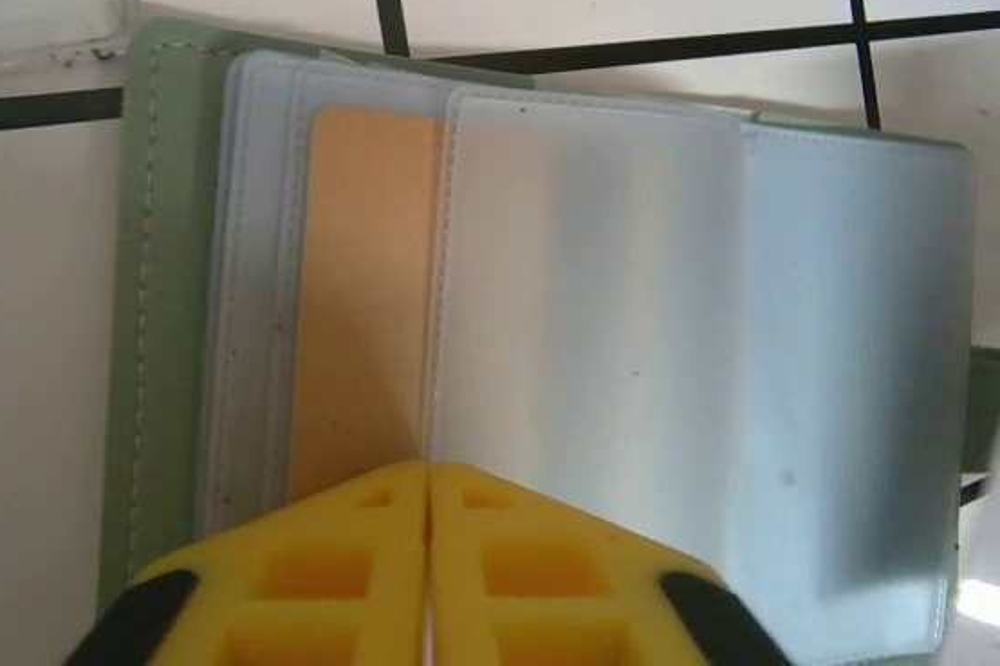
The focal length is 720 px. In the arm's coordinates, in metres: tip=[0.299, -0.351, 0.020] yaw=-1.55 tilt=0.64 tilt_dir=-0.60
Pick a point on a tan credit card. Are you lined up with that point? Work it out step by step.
Tan credit card: pixel (369, 305)
Spot straight below the gripper: (398, 474)
Gap right in the picture ≈ -0.007 m
Gap up in the picture ≈ 0.025 m
Picture right, in the arm's axes = (cos(yaw), sin(yaw)) = (cos(-1.55), sin(-1.55)) = (0.021, -1.000)
Picture up, in the arm's axes = (-sin(yaw), cos(yaw)) = (1.000, 0.021)
Move = gap right · picture right + gap up · picture up = -0.007 · (0.021, -1.000) + 0.025 · (1.000, 0.021) = (0.025, 0.008) m
New position = tip + move = (0.299, -0.351) + (0.025, 0.008) = (0.324, -0.343) m
Length of the move = √(0.025² + 0.008²) = 0.026 m
Lined up (within 0.02 m)? 0.026 ≥ 0.02, so no
